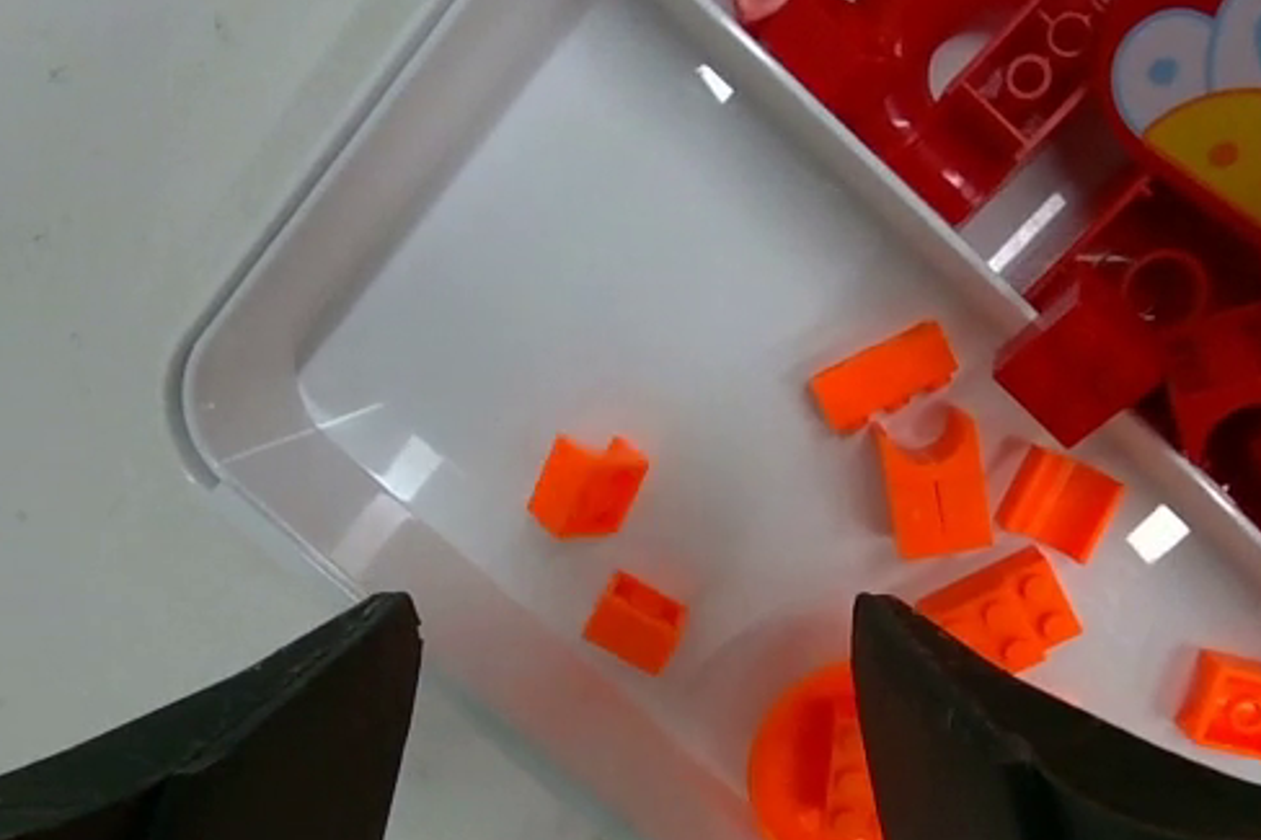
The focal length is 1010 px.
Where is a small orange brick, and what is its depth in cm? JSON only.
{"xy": [913, 363], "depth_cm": 17.5}
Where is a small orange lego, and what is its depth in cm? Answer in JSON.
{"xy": [1241, 709], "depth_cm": 18.3}
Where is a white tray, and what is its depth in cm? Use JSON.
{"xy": [587, 226], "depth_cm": 18.2}
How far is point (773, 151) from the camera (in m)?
0.176
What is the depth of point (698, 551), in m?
0.193
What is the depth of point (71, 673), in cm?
21.7
